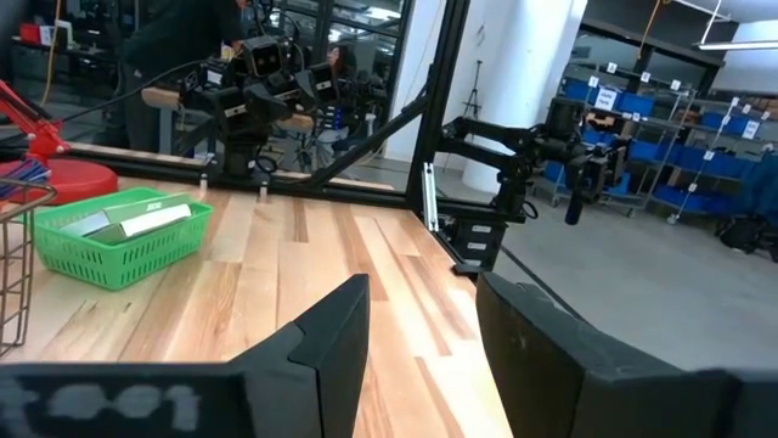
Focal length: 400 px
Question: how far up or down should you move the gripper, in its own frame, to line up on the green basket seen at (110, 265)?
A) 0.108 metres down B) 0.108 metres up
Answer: A) 0.108 metres down

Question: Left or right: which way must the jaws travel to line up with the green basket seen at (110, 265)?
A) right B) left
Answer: B) left

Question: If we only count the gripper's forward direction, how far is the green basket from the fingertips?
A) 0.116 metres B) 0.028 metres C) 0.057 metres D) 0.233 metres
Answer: D) 0.233 metres

